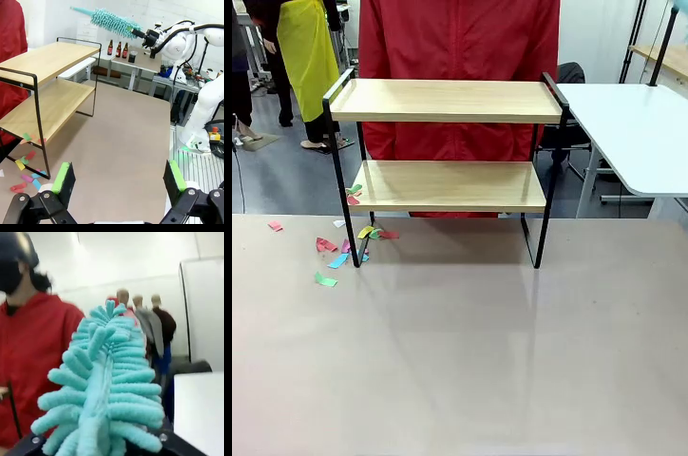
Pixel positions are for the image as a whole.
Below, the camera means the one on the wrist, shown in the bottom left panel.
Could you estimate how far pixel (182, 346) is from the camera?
Around 5.311 m.
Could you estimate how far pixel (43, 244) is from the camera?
Around 5.592 m.
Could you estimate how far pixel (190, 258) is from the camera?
Around 5.127 m.
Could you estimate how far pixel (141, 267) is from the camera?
Around 5.270 m.
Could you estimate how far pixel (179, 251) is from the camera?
Around 5.149 m.
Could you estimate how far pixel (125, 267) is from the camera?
Around 5.332 m.
